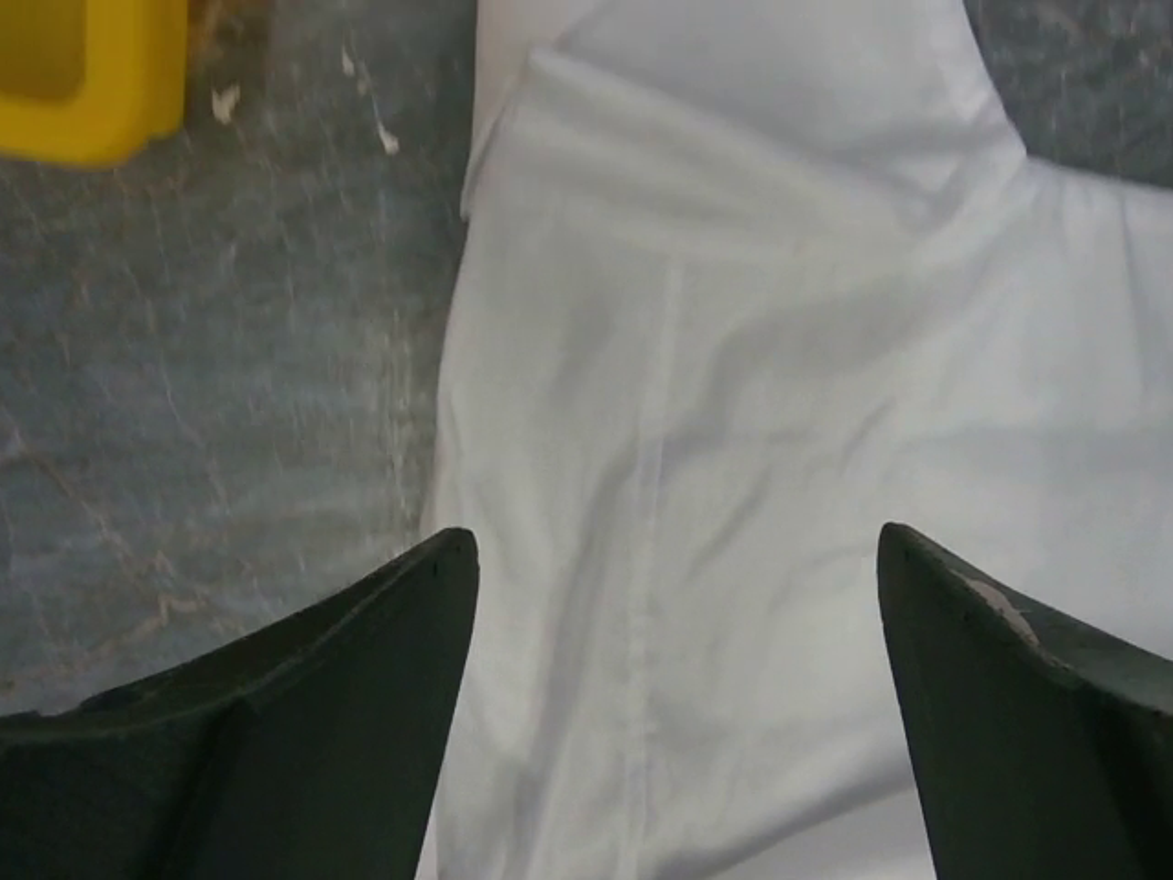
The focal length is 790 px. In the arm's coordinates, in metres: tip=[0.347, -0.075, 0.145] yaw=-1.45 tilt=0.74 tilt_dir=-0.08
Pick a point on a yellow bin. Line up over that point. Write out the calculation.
Yellow bin: at (41, 81)
Going straight down, the gripper lands at: (612, 435)
Error right in the image ≈ -0.158 m
Error up in the image ≈ 0.108 m
Image right, in the arm's axes = (cos(yaw), sin(yaw)) = (cos(-1.45), sin(-1.45)) = (0.121, -0.993)
Image up, in the arm's axes = (-sin(yaw), cos(yaw)) = (0.993, 0.121)
Move = error right × image right + error up × image up = -0.158 × (0.121, -0.993) + 0.108 × (0.993, 0.121) = (0.088, 0.170) m
New position = tip + move = (0.347, -0.075) + (0.088, 0.170) = (0.435, 0.095) m
Length of the move = √(0.088² + 0.170²) = 0.191 m
Already lined up (within 0.02 m)? 0.191 ≥ 0.02, so no
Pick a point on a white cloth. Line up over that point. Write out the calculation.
White cloth: at (823, 325)
Going straight down, the gripper lands at: (612, 435)
Error right in the image ≈ 0.076 m
Error up in the image ≈ 0.037 m
Image right, in the arm's axes = (cos(yaw), sin(yaw)) = (cos(-1.45), sin(-1.45)) = (0.121, -0.993)
Image up, in the arm's axes = (-sin(yaw), cos(yaw)) = (0.993, 0.121)
Move = error right × image right + error up × image up = 0.076 × (0.121, -0.993) + 0.037 × (0.993, 0.121) = (0.046, -0.071) m
New position = tip + move = (0.347, -0.075) + (0.046, -0.071) = (0.393, -0.146) m
Length of the move = √(0.046² + (-0.071)²) = 0.085 m
Already lined up (within 0.02 m)? 0.085 ≥ 0.02, so no
